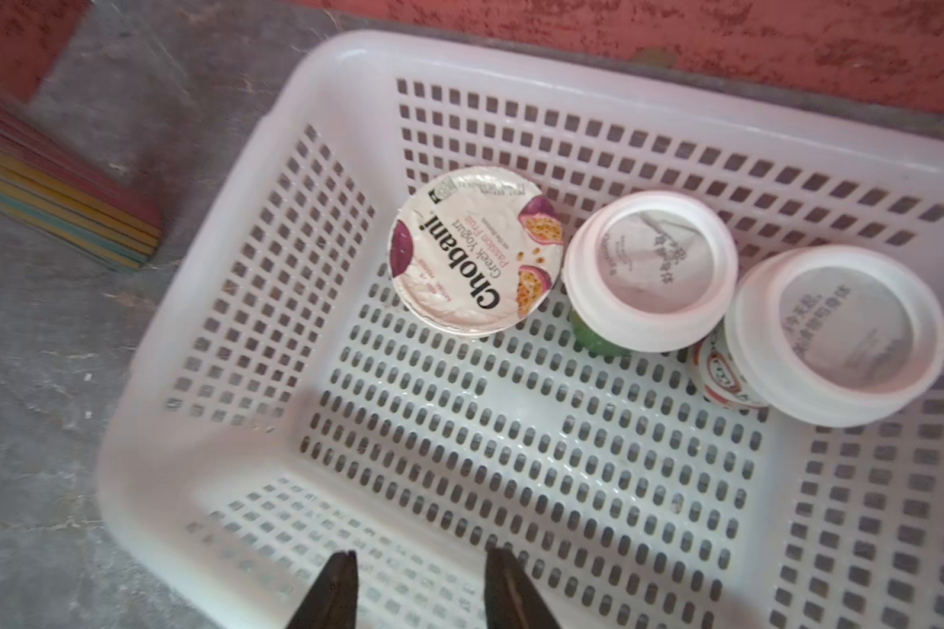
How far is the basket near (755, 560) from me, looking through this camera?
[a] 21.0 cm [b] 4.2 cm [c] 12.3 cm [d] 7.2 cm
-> a
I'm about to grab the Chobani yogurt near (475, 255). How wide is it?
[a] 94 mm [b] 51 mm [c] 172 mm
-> a
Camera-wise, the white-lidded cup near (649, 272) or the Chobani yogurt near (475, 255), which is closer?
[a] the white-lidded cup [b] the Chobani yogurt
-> a
